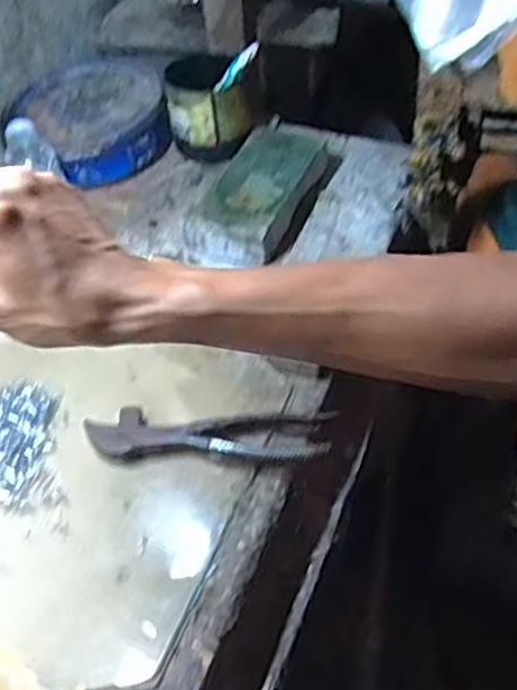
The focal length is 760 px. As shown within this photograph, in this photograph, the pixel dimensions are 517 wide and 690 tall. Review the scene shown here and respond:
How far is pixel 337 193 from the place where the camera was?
797 millimetres

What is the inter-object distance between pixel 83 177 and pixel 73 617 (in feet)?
1.592

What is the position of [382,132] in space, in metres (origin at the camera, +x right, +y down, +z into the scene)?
(0.237, -0.405, 1.405)

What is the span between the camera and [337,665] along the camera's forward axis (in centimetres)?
111.2

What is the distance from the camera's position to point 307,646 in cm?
111.9

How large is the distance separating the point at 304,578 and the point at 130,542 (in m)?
0.130

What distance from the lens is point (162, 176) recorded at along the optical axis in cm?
85.2

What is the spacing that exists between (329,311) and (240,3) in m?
0.550

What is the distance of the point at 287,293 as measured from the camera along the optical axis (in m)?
0.397

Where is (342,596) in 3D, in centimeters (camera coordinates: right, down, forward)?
(12.0, 35.4, 111.0)

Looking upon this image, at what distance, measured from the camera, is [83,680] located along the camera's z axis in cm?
48.1

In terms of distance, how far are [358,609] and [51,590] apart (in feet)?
2.261

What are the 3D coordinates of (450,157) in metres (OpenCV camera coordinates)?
(0.178, -0.175, 0.688)

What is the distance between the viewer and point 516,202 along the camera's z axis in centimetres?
78.9

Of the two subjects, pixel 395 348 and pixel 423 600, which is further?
pixel 423 600

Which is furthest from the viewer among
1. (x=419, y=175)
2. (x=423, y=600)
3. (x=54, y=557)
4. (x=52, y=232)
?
(x=423, y=600)

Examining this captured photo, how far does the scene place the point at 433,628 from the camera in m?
1.097

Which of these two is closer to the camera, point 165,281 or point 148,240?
point 165,281

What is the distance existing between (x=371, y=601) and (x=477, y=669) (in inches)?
6.54

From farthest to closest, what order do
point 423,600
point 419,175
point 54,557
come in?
point 423,600, point 419,175, point 54,557

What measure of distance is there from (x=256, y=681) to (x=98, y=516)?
156mm

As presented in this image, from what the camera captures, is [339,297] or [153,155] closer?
[339,297]

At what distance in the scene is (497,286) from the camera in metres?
0.376
